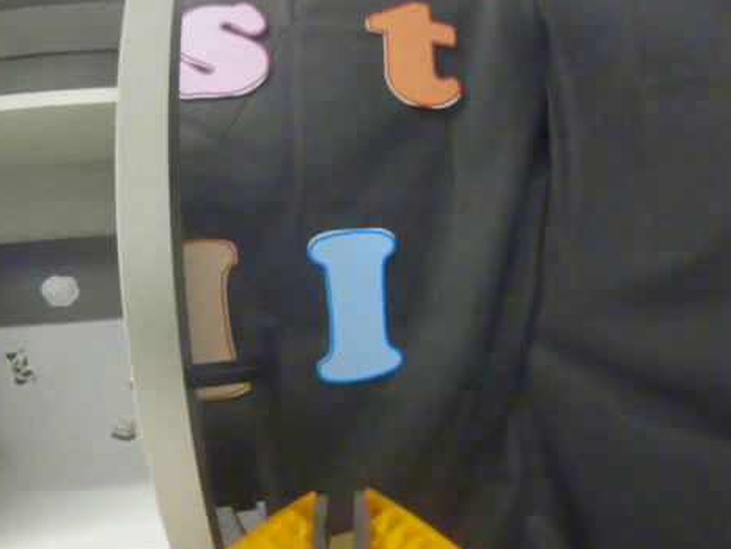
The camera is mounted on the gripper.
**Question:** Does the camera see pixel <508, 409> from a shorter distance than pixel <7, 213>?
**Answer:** No

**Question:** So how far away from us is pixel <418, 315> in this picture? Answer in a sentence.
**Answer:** Seen from the camera, pixel <418, 315> lies at a depth of 871 millimeters.

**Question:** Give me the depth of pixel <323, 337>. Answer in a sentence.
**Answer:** The distance between the camera and pixel <323, 337> comes out to 823 millimeters.

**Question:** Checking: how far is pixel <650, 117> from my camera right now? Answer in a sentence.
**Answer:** From where the picture was taken, pixel <650, 117> is about 692 millimeters away.

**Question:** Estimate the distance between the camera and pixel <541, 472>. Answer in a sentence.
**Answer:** The depth of pixel <541, 472> is 883 millimeters.

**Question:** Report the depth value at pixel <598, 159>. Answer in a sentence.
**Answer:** Pixel <598, 159> lies at roughly 788 millimeters from the camera.

